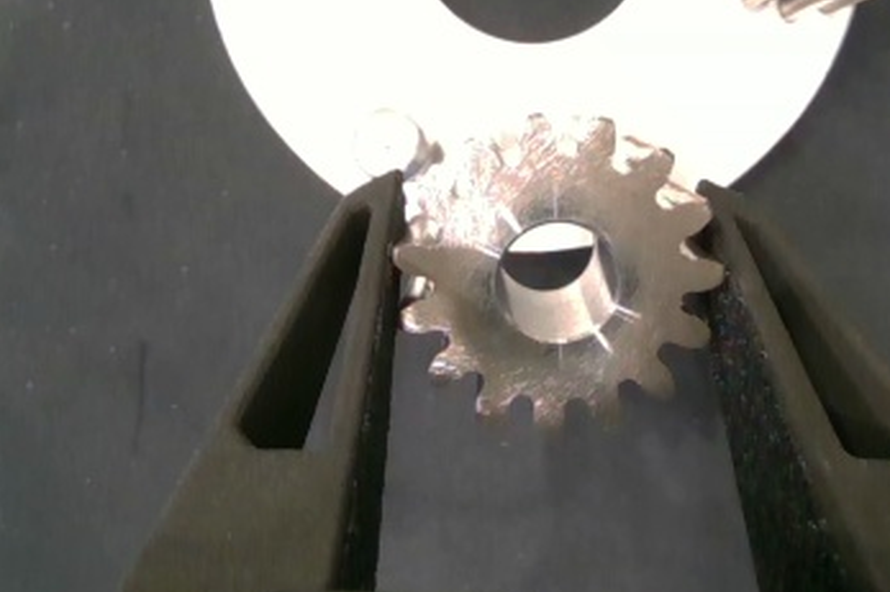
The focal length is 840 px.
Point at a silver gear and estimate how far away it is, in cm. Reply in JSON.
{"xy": [565, 175], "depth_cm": 10.3}
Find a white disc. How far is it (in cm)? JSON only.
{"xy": [691, 67], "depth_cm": 17.0}
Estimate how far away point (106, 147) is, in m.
0.183
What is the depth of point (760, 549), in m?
0.092
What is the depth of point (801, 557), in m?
0.079
